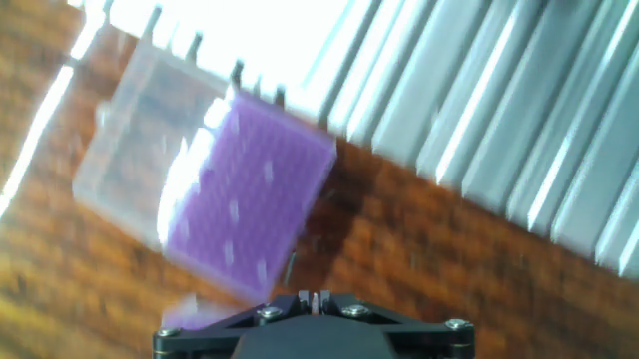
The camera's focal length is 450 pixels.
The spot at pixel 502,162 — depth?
364 millimeters.

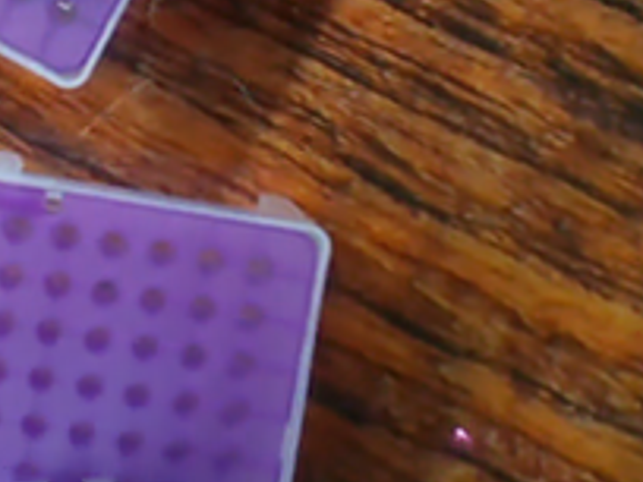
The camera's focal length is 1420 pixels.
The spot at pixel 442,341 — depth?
313 millimeters.

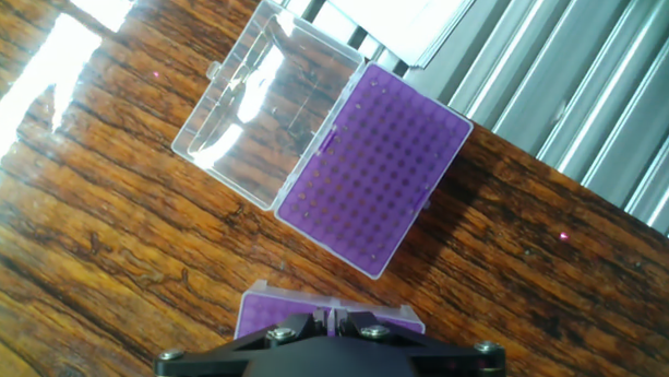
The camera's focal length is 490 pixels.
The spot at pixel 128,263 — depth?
371 millimeters.

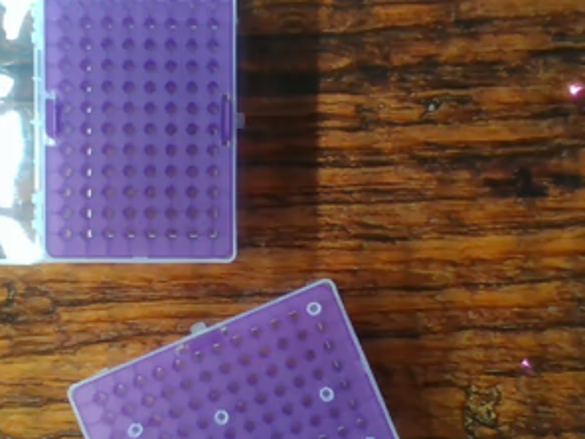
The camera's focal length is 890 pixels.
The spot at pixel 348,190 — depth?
426 millimeters.

